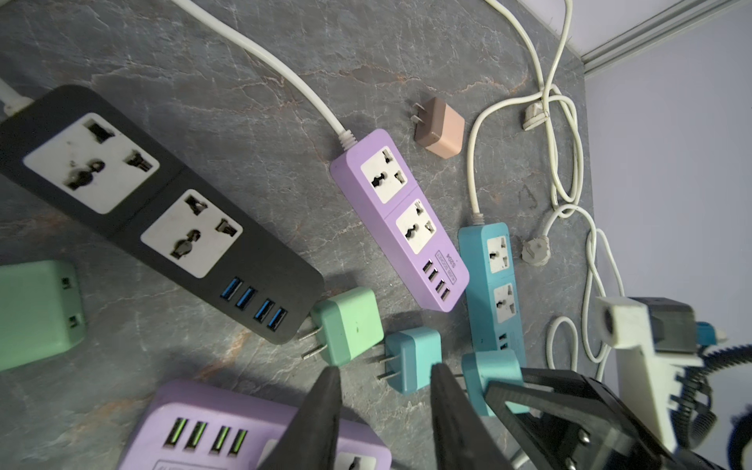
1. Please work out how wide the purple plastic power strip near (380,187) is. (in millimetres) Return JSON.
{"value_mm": 56}
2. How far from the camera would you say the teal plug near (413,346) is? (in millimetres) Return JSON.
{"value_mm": 219}
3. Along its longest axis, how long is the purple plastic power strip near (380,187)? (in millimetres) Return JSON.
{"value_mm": 157}
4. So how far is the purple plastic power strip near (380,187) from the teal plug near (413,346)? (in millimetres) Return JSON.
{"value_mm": 126}
